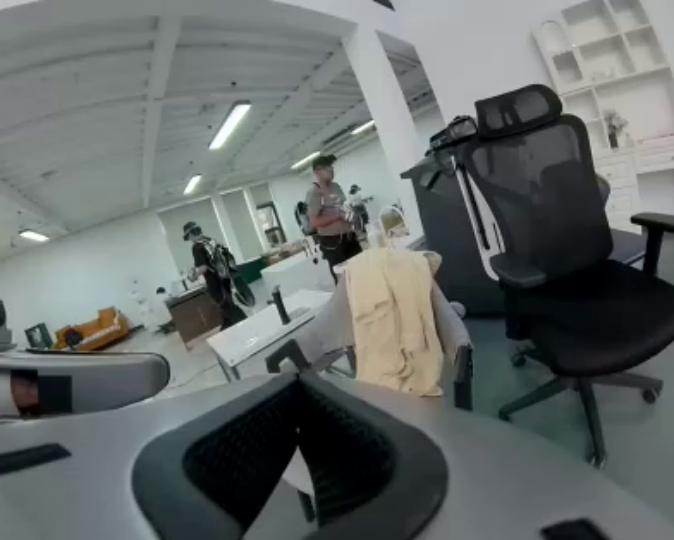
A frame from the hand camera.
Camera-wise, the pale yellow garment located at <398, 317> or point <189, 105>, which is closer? Going with the pale yellow garment located at <398, 317>.
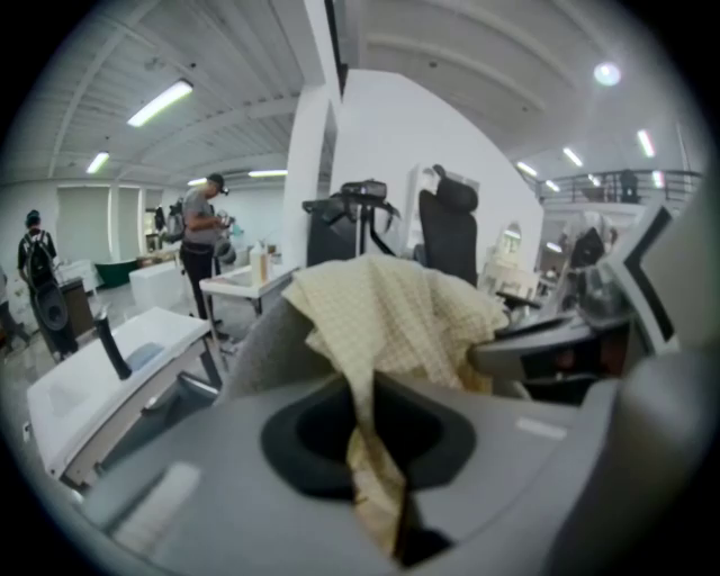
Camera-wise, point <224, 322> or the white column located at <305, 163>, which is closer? Going with the white column located at <305, 163>.
